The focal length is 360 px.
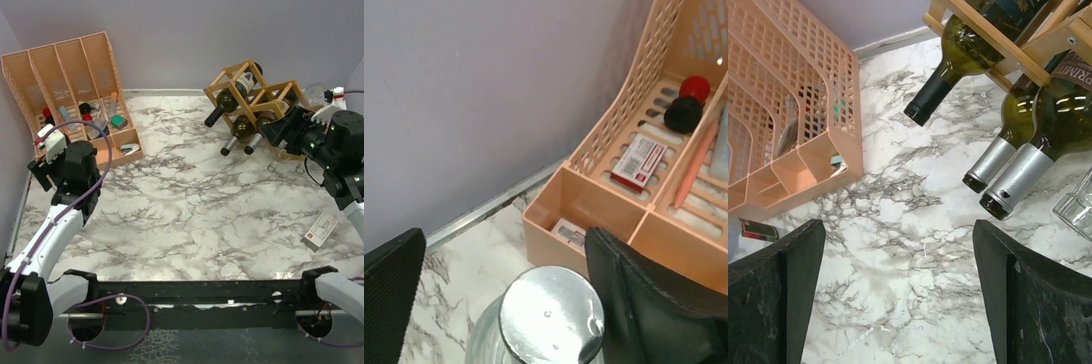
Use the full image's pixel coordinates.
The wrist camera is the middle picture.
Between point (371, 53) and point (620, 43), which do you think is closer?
point (371, 53)

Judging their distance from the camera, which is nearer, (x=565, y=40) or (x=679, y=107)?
(x=565, y=40)

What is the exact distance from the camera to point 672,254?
311 millimetres

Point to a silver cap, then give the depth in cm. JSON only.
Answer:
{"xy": [551, 318], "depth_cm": 10.7}

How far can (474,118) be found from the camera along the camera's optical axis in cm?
34.2

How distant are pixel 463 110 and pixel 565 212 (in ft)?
0.47

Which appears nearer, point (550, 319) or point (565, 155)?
point (550, 319)

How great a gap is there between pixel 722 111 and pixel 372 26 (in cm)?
40.3

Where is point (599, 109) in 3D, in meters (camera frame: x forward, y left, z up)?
(0.467, -0.066, 0.091)

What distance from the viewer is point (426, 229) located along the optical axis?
40.5cm

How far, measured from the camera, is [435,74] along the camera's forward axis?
28.4cm

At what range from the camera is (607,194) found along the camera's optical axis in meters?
0.31

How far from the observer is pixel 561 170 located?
0.33m

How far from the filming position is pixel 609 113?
0.36 m

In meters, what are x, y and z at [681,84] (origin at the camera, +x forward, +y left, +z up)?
(0.487, -0.175, 0.127)

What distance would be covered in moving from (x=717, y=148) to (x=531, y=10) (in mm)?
261

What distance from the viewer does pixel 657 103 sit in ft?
1.58

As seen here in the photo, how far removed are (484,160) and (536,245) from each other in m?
0.12
